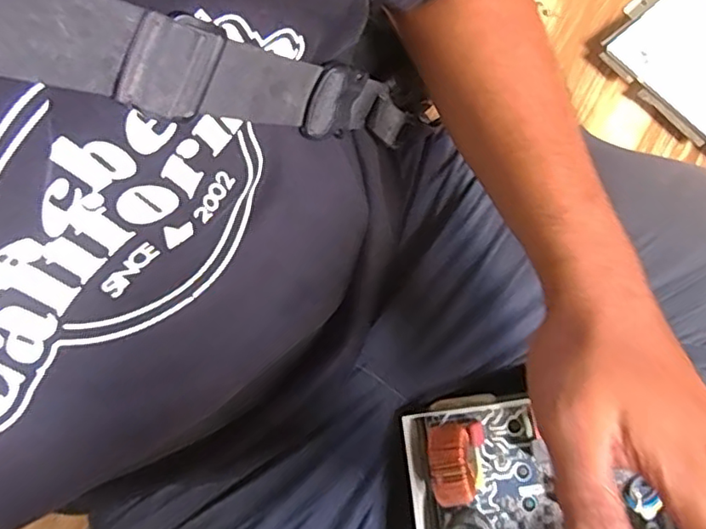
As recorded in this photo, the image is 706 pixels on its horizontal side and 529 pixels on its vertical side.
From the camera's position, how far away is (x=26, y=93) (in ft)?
0.687

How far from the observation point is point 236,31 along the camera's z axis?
25.9 cm

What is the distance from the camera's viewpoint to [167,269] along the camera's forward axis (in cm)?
31.0

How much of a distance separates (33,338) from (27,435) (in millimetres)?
40

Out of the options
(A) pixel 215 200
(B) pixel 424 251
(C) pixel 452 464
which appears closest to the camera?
(A) pixel 215 200

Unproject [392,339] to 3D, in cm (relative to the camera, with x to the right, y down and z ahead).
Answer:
(3.2, 5.3, 45.1)

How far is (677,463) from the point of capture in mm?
230

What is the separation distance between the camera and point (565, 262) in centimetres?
27.7

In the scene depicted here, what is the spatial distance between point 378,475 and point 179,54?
12.83 inches

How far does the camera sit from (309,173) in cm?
34.9

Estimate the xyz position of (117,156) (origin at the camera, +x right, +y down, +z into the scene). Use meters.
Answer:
(-0.098, -0.047, 0.255)

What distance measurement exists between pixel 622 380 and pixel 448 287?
219 millimetres

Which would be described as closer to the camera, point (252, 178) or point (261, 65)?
point (261, 65)

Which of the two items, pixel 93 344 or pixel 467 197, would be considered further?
pixel 467 197

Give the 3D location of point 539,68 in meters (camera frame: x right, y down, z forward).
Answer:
(0.108, -0.113, 0.315)

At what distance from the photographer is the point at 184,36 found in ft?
0.749

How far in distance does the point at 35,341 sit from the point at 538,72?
10.98 inches

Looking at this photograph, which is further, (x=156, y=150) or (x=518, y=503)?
(x=518, y=503)

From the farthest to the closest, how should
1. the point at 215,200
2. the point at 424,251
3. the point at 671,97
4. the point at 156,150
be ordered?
1. the point at 671,97
2. the point at 424,251
3. the point at 215,200
4. the point at 156,150

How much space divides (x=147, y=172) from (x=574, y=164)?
209 mm

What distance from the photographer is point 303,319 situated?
38.7 centimetres

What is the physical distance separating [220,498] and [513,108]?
32.9 centimetres

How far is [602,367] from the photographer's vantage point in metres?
0.243
